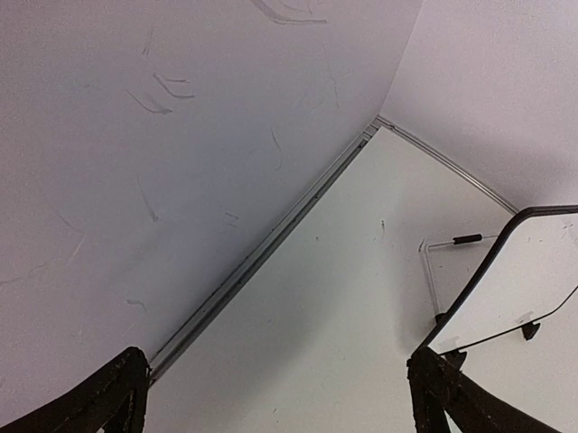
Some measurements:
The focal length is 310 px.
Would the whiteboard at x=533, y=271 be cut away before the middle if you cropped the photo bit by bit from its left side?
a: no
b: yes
a
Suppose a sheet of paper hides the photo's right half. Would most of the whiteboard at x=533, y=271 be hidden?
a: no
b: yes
b
